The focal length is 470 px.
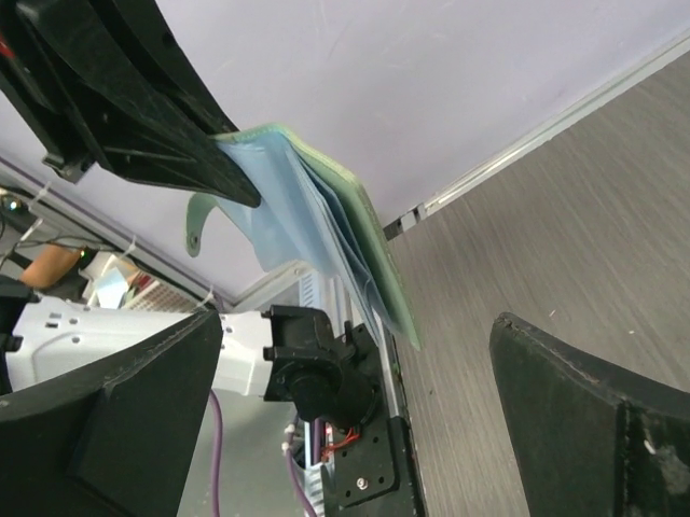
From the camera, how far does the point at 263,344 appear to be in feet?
1.341

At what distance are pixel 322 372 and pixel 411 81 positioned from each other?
15.06 inches

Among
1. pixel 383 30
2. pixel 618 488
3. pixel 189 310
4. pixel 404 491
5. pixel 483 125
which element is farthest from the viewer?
pixel 189 310

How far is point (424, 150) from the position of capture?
65.8cm

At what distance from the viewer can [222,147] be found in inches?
8.96

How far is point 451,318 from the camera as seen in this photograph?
49.6cm

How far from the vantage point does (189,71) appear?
22.0cm

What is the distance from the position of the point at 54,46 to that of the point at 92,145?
61 millimetres

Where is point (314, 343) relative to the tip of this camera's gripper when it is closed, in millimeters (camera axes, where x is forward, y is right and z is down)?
(275, -30, 57)

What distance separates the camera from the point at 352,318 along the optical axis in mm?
603

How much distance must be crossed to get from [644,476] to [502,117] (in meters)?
0.631

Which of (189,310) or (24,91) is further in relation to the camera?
(189,310)

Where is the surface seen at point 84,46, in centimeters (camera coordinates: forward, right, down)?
(18.3, -10.0, -8.2)

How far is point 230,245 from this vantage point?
2.433 feet

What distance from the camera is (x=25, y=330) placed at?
357 millimetres

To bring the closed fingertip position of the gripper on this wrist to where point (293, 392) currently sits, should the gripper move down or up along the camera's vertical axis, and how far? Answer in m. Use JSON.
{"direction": "down", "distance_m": 0.099}

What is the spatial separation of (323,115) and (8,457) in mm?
590

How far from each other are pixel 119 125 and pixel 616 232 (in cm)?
41.4

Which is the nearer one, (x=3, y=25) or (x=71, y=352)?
(x=3, y=25)

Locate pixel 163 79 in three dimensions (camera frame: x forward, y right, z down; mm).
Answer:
(215, -82, -82)

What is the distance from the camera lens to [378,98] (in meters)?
0.602

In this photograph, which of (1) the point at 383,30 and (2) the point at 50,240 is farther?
(2) the point at 50,240

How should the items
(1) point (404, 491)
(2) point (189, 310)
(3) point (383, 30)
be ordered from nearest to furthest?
1. (1) point (404, 491)
2. (3) point (383, 30)
3. (2) point (189, 310)

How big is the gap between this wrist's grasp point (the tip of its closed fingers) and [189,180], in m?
0.144

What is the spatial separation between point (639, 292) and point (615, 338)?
4.6 centimetres

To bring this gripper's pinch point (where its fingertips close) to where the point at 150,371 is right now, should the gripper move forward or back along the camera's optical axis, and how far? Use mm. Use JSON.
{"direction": "back", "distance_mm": 46}

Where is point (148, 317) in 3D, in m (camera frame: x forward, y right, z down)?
(0.408, -0.170, 0.051)
